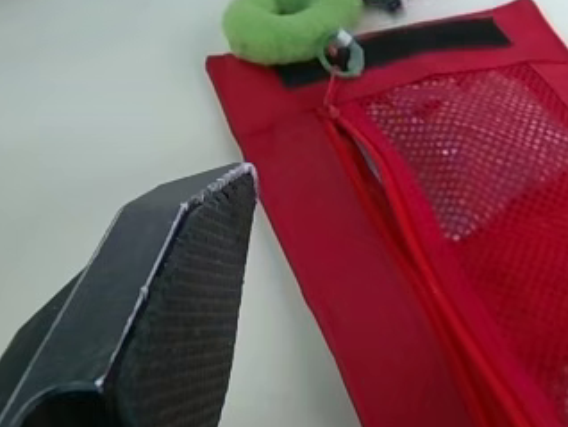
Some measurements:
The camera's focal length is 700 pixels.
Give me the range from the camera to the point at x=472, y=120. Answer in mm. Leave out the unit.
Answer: 292
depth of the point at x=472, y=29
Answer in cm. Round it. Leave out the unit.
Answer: 34
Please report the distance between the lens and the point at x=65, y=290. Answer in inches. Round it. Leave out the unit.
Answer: 3
